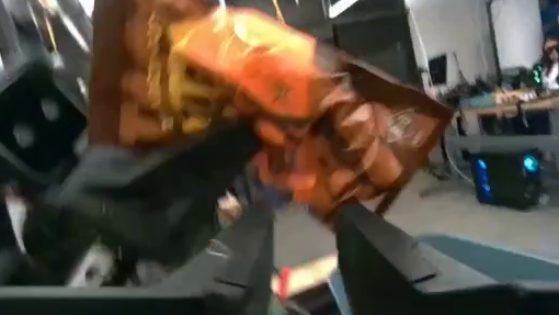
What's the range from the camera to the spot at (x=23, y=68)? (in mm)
159 millimeters.
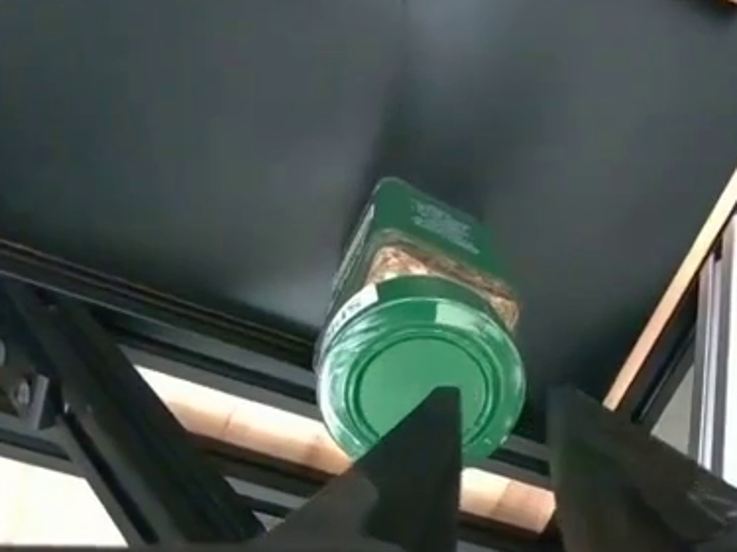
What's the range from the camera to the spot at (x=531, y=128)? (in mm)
221 millimeters.
